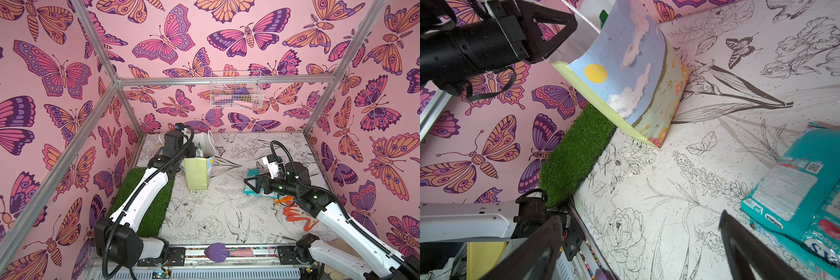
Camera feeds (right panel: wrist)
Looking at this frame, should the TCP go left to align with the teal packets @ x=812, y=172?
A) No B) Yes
A)
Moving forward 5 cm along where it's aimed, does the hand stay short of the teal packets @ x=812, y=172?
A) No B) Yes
B)
